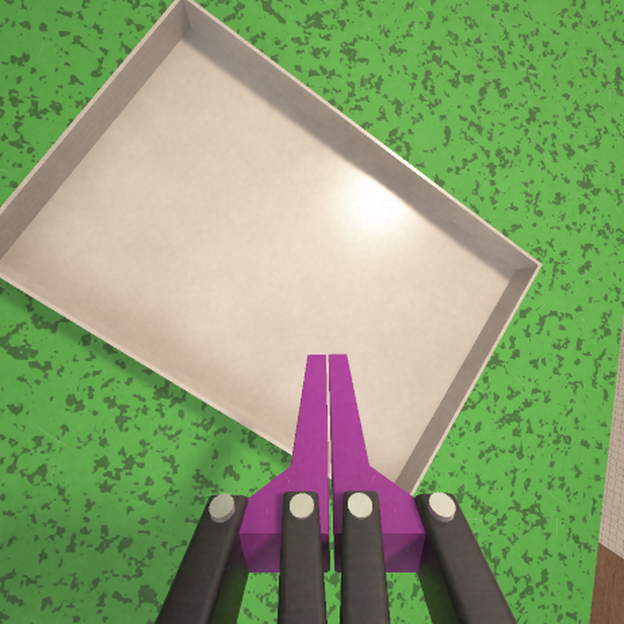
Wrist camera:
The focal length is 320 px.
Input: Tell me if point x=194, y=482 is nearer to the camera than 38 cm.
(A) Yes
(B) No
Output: A
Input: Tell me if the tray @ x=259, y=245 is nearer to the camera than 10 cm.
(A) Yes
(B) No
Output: B
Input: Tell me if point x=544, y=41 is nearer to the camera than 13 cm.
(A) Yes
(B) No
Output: B
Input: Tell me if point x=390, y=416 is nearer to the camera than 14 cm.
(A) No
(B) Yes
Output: A
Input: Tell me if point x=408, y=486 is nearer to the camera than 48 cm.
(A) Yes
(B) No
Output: A
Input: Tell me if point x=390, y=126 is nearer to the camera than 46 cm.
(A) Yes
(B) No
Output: A
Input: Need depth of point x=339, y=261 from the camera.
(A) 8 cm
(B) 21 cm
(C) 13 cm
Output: B
